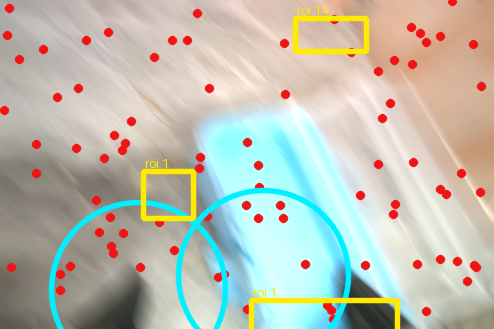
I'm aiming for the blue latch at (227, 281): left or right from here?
Left
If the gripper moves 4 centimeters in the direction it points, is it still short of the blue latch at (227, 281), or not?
Yes
